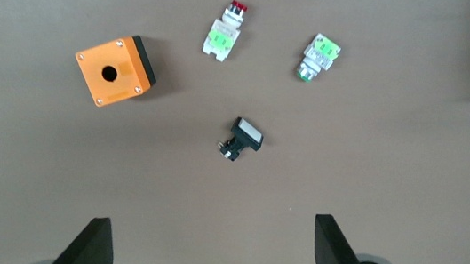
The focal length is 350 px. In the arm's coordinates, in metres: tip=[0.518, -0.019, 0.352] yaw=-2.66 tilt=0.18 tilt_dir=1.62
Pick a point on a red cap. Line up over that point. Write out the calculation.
Red cap: at (239, 6)
Going straight down, the gripper lands at: (248, 75)
Gap right in the picture ≈ -0.010 m
Gap up in the picture ≈ 0.100 m
Picture right, in the arm's axes = (cos(yaw), sin(yaw)) = (cos(-2.66), sin(-2.66)) = (-0.886, -0.463)
Picture up, in the arm's axes = (-sin(yaw), cos(yaw)) = (0.463, -0.886)
Move = gap right * picture right + gap up * picture up = -0.010 * (-0.886, -0.463) + 0.100 * (0.463, -0.886) = (0.055, -0.084) m
Target = tip + move = (0.518, -0.019) + (0.055, -0.084) = (0.573, -0.103) m
Distance to move = sqrt(0.055^2 + (-0.084)^2) = 0.100 m
Lined up before moving (within 0.02 m)? 0.100 >= 0.02, so no
